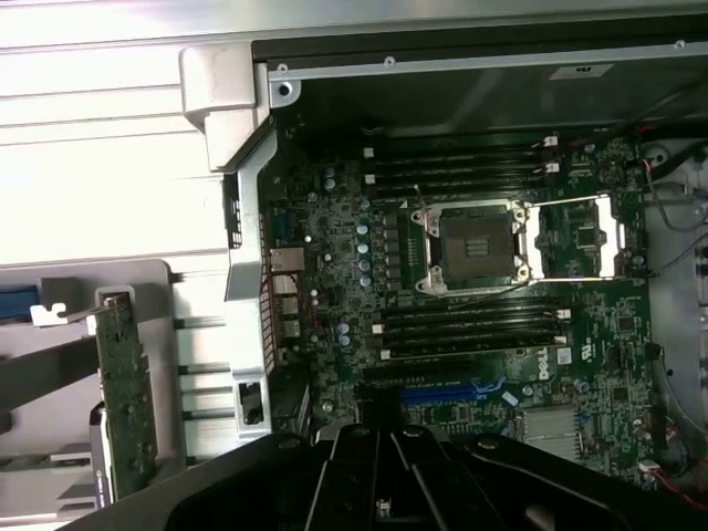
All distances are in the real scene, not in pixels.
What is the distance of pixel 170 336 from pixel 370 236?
0.616 ft

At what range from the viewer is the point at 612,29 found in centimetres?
20.4

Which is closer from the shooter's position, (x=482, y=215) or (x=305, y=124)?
(x=305, y=124)

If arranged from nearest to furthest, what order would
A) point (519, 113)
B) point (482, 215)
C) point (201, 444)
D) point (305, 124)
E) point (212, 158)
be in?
point (212, 158) → point (305, 124) → point (519, 113) → point (482, 215) → point (201, 444)

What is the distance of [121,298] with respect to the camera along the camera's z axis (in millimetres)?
318

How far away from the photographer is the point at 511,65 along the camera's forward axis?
20.5 cm

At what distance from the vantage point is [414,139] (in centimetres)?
34.7

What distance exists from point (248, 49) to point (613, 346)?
351mm

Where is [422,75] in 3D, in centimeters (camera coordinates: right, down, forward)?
(3.3, -9.4, 21.0)

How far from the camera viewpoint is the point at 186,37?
1.188 feet

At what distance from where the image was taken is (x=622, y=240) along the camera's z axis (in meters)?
0.302

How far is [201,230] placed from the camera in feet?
1.209

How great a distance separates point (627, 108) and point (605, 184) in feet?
0.196

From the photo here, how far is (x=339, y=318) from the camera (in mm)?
352

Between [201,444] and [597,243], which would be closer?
[597,243]

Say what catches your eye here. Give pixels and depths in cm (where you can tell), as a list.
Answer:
- case wall (466, 104): 28.6 cm
- motherboard (332, 276): 35.1 cm
- small white sticker (584, 71)
- round white badge (565, 356): 35.8 cm

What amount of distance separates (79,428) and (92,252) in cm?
15.0

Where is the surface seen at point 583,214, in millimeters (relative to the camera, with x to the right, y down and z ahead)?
(190, -47, 355)
